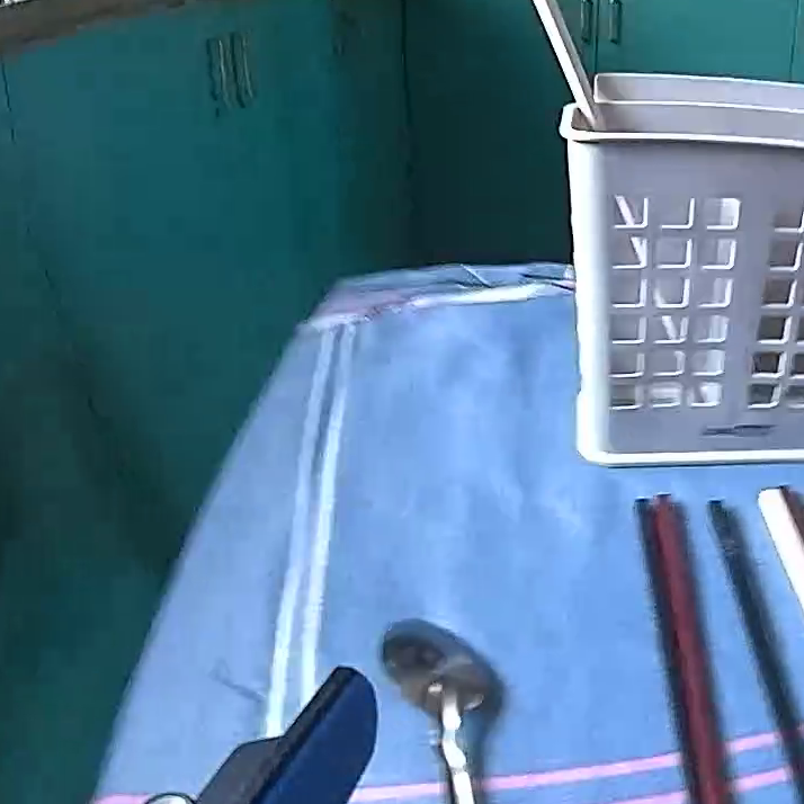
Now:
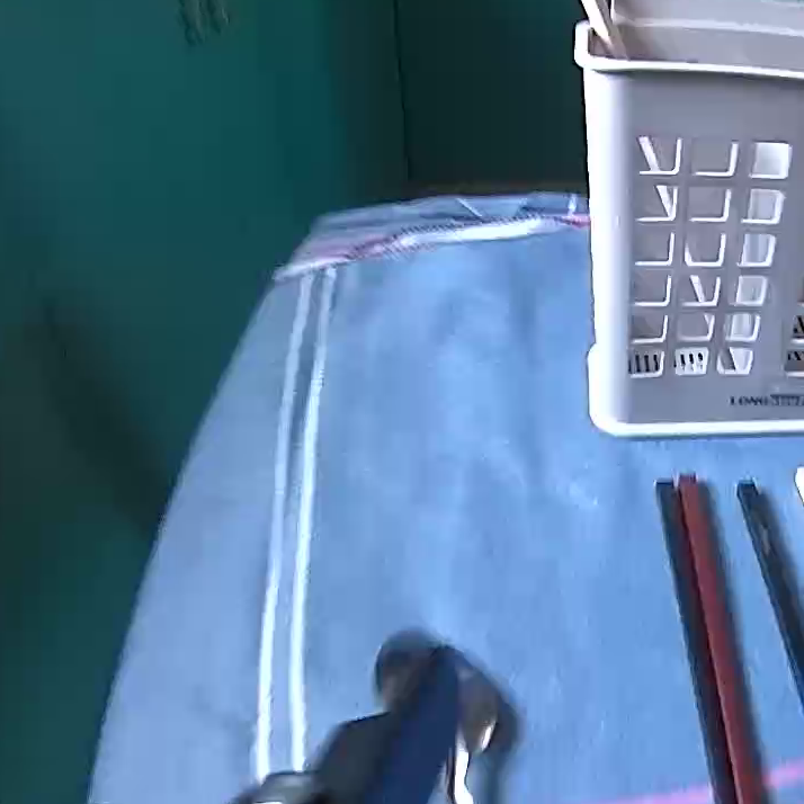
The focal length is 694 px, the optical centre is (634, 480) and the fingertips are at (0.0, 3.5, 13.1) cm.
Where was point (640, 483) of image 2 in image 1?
[620, 502]
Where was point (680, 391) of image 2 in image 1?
[656, 422]
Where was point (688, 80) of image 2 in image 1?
[654, 147]
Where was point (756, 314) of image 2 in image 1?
[719, 350]
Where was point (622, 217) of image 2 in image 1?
[601, 267]
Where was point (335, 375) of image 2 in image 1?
[353, 414]
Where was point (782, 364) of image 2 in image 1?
[745, 396]
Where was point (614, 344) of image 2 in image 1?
[597, 380]
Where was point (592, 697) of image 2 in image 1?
[571, 678]
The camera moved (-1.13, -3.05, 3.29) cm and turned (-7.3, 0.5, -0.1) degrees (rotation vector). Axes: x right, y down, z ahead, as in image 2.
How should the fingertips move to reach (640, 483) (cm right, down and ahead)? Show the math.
Same point in image 1: (620, 502)
Lens distortion: small
With the camera's turn undone = (620, 502) rotated by (7.3, -0.5, 0.1) degrees = (614, 413)
Shift in y = 413 - 483 = -70 px
Pixels from centre = 413 - 480 = -67 px
Depth = (focal length * move down - pixels from centre * move ahead) / shift = (694 * (-3.05) - (-67) * 3.29) / (-70) = (-2116.7 - (-220.43)) / (-70) = -1896.27 / (-70) = 27.1 cm
Right of the camera = (x - centre x) * depth / focal length = (640 - 634) * 27.1 / 694 = 0.2 cm
Down from the camera = (y - centre y) * depth / focal length = (483 - 480) * 27.1 / 694 = 0.1 cm
From the fingertips = (right, down, depth) - fingertips = (0.2, 0.1, 27.1) - (0.0, 3.5, 13.1) = (0.2, -3.4, 14.0) cm
Between the fingers? no
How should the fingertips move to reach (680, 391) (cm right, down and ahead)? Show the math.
Same point in image 1: (656, 422)
Lens distortion: small
With the camera's turn undone = (656, 422) rotated by (7.3, -0.5, 0.1) degrees = (650, 332)
Shift in y = 332 - 391 = -59 px
Pixels from centre = 332 - 480 = -148 px
Depth = (focal length * move down - pixels from centre * move ahead) / shift = (694 * (-3.05) - (-148) * 3.29) / (-59) = (-2116.7 - (-486.92)) / (-59) = -1629.78 / (-59) = 27.6 cm
Right of the camera = (x - centre x) * depth / focal length = (680 - 634) * 27.6 / 694 = 1.8 cm
Down from the camera = (y - centre y) * depth / focal length = (391 - 480) * 27.6 / 694 = -3.5 cm
From the fingertips = (right, down, depth) - fingertips = (1.8, -3.5, 27.6) - (0.0, 3.5, 13.1) = (1.8, -7.0, 14.5) cm
Between the fingers? no
